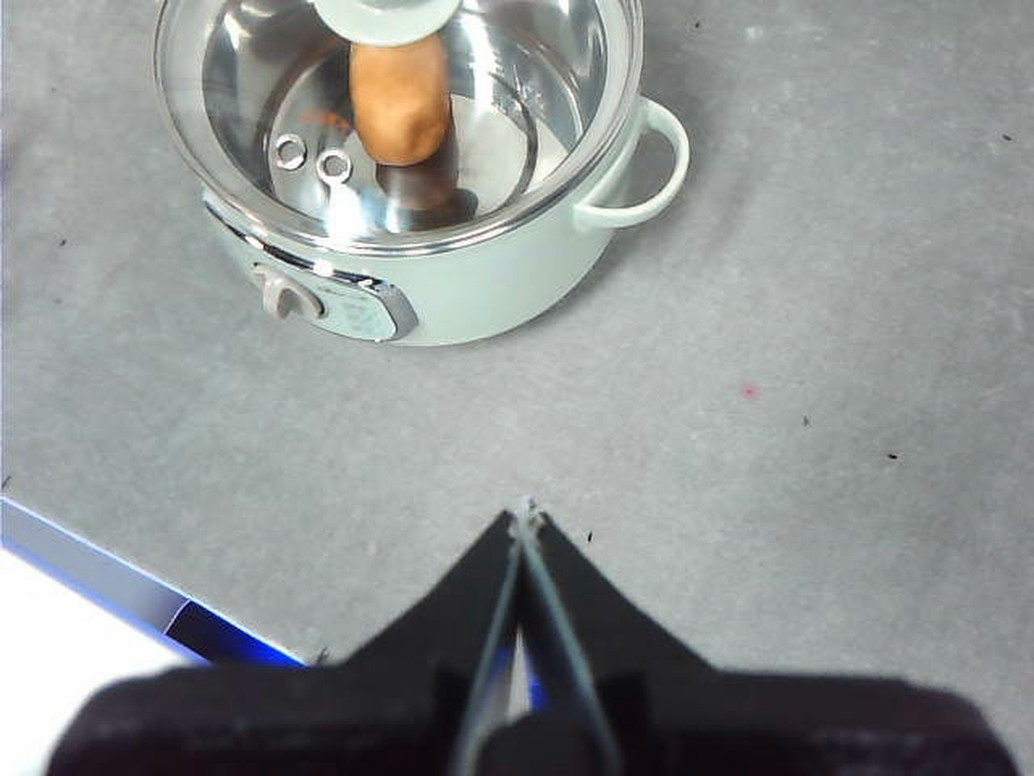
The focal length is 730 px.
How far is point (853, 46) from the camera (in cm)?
51.8
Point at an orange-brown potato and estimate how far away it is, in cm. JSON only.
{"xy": [399, 96], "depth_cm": 37.3}
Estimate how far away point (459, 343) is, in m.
0.459
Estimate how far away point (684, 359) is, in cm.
45.5
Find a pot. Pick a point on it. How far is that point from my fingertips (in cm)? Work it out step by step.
Where the fingertips would meet: at (529, 526), depth: about 13.4 cm
Pot: at (469, 275), depth: about 35.4 cm
Forward = object depth - fingertip depth = 35.4 - 13.4 = 22.0 cm
Right of the fingertips: about -2.9 cm
Down from the fingertips: about -8.0 cm
Distance = sqrt(forward^2 + right^2 + down^2) = sqrt(22.0^2 + (-2.9)^2 + (-8.0)^2) = 23.6 cm
